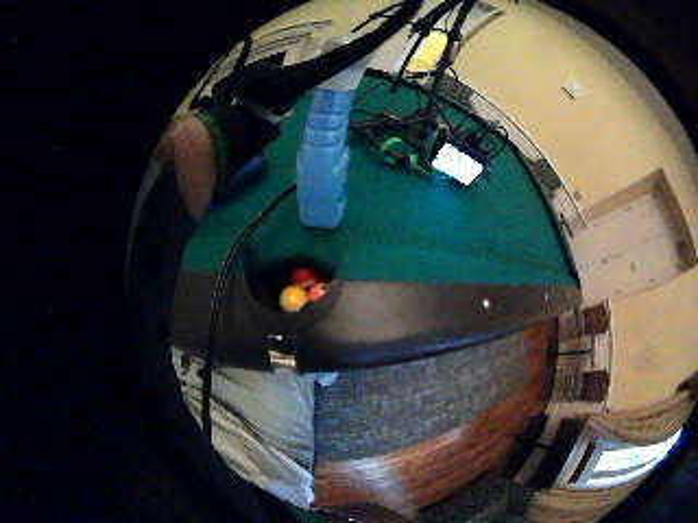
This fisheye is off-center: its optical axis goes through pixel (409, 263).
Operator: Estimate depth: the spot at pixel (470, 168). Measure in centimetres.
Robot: I'd estimate 39 cm.
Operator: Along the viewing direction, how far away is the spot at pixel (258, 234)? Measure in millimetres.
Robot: Roughly 194 mm.
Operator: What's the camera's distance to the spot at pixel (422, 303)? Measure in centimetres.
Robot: Its depth is about 23 cm.
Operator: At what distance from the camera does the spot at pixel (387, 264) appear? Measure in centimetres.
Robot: I'd estimate 25 cm.
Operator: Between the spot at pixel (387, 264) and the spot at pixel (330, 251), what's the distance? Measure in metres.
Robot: I get 0.08 m.
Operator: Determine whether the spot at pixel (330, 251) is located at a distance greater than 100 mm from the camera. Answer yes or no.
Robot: Yes
